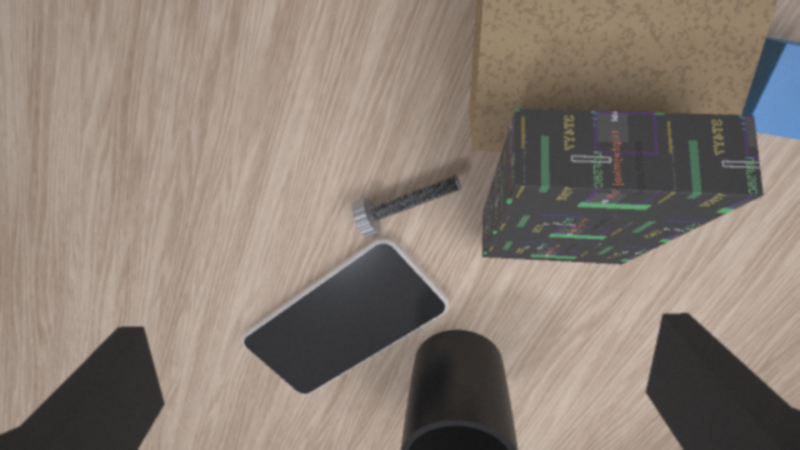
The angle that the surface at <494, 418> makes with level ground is 89°.
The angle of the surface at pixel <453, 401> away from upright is 1°.
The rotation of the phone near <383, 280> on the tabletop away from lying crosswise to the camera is 40°.
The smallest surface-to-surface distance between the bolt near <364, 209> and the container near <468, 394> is 4 inches.
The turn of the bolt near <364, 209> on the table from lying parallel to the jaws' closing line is 23°.
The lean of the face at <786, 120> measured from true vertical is 90°.
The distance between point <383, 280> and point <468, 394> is 4 inches.
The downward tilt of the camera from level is 62°.
